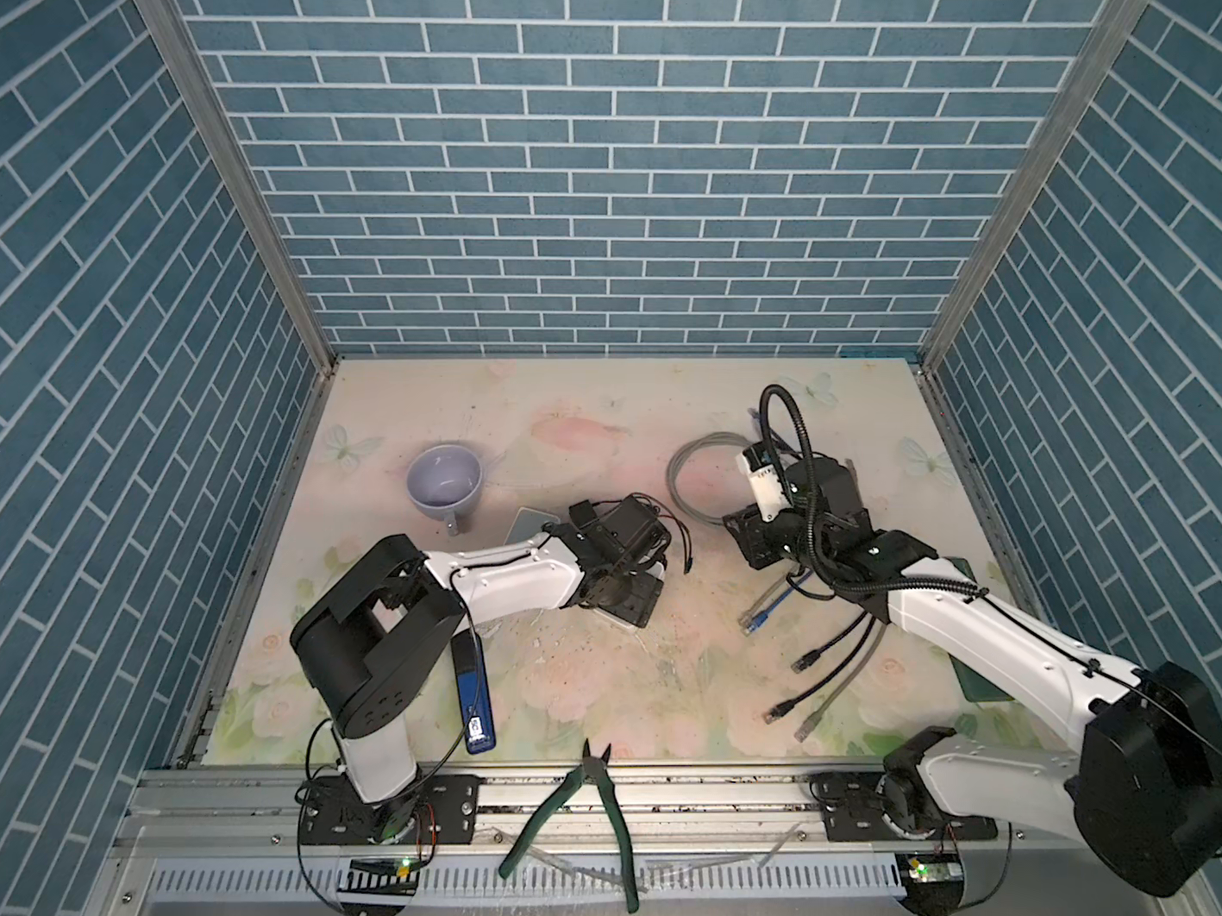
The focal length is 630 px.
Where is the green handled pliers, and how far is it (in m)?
(592, 766), 0.780 m
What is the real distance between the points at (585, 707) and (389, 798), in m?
0.275
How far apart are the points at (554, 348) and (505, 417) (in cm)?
19.8
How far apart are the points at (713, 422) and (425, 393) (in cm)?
53.8
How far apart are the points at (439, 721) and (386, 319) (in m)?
0.723
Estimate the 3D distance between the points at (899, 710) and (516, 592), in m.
0.585
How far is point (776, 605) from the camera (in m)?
0.917
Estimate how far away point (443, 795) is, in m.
0.755
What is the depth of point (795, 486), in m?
0.670
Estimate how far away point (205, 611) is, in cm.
90.7
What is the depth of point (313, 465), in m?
1.089
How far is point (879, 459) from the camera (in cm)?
109.5
